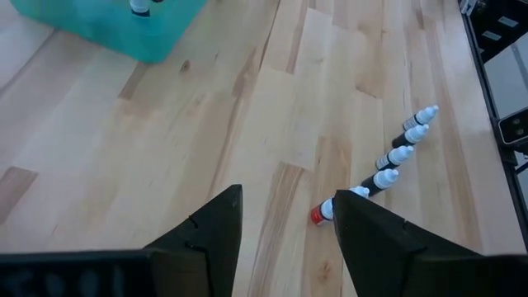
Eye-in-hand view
Measured against the claw, the white round cap @ (385, 177) lies right.
Counting only the direction the gripper points, the white round cap @ (385, 177) is ahead of the jaw tips by 5.6 inches.
To line up with the small white-capped bottle @ (413, 135), the gripper must shift right.
Along the tool axis, the small white-capped bottle @ (413, 135) sits beyond the tool tip by 7.8 inches.
